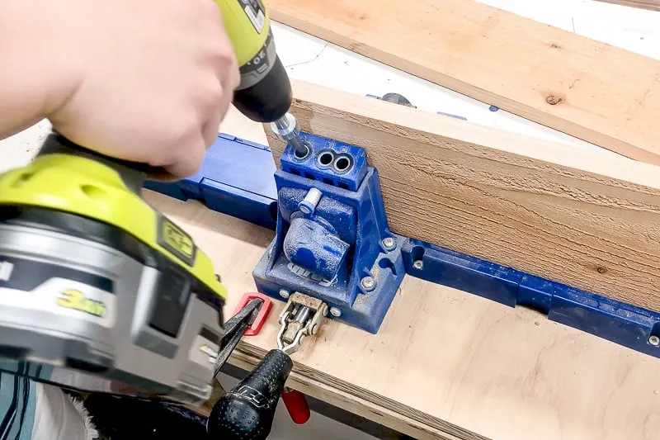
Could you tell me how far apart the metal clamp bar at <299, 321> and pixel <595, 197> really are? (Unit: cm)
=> 21.4
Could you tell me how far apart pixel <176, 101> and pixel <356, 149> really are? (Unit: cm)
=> 18.4
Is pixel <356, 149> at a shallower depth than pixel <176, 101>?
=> no
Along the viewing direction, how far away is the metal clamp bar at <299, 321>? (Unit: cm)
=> 61.3
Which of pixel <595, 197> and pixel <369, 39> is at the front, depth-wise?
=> pixel <595, 197>
